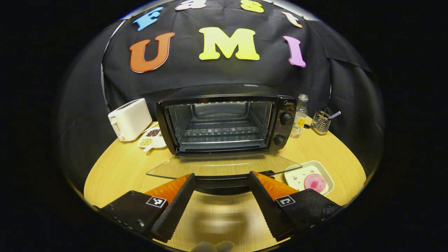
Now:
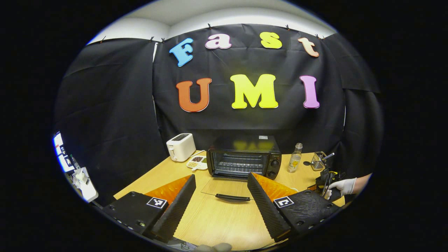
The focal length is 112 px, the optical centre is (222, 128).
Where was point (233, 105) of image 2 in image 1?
[201, 56]
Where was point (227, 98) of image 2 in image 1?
[193, 49]
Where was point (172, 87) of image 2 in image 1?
[125, 51]
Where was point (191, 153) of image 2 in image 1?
[145, 127]
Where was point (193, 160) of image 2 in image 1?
[147, 135]
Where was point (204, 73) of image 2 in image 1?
[167, 29]
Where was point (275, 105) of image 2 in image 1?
[256, 57]
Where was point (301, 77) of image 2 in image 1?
[284, 37]
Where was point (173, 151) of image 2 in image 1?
[117, 126]
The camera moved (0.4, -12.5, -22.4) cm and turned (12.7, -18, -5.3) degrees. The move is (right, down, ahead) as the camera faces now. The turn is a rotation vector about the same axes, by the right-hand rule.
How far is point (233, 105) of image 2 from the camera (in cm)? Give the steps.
In image 1: (201, 56)
Lens distortion: too large to triangulate
Depth by eye ≈ 78.0 cm
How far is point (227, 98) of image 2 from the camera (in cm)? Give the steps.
In image 1: (193, 49)
Lens distortion: too large to triangulate
Depth by eye ≈ 77.3 cm
